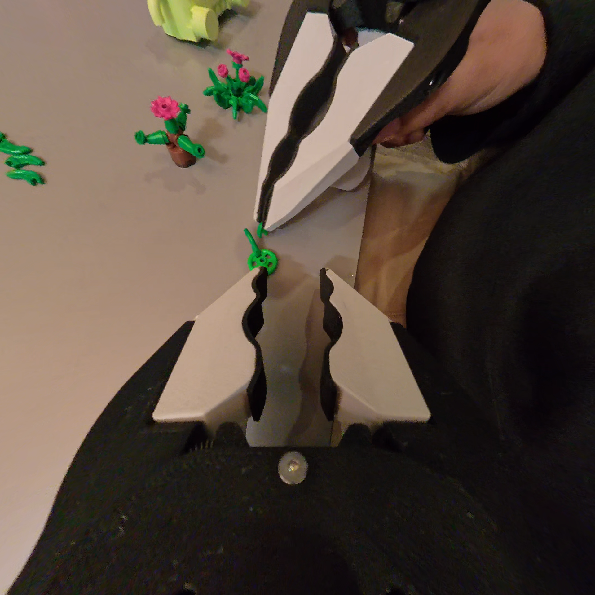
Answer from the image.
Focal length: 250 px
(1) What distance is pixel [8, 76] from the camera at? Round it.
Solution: 17 centimetres
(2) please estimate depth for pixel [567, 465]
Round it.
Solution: 11 centimetres
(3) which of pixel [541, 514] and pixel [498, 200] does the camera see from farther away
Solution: pixel [498, 200]
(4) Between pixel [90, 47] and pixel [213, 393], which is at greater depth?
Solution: pixel [90, 47]
